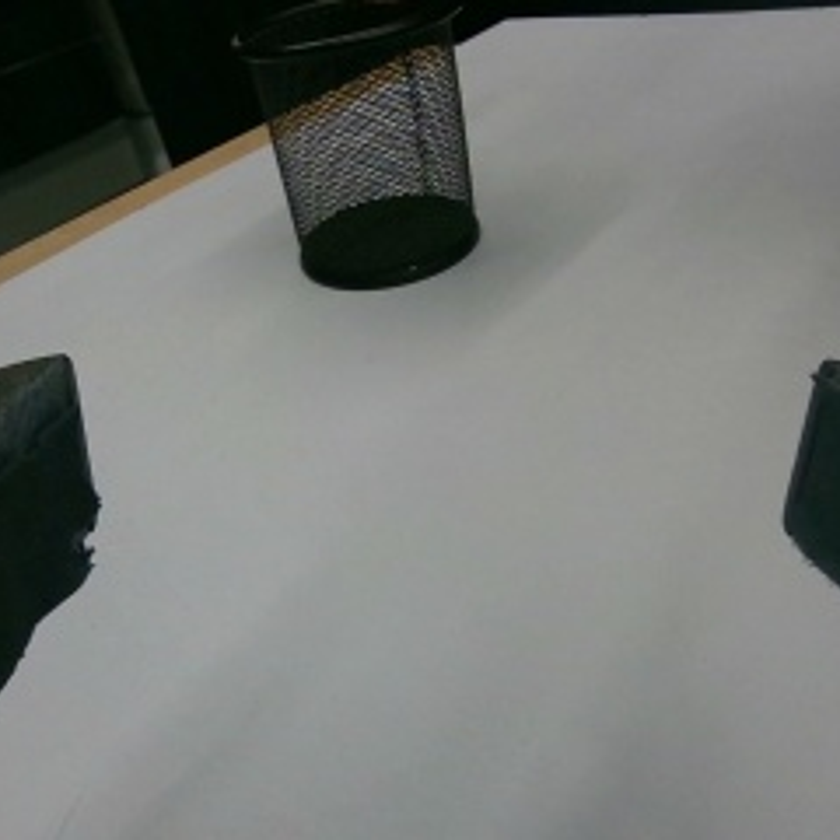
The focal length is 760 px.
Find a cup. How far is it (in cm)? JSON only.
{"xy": [351, 61], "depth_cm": 26.9}
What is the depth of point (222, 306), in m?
0.337
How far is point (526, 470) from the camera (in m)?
0.221
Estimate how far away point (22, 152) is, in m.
1.668
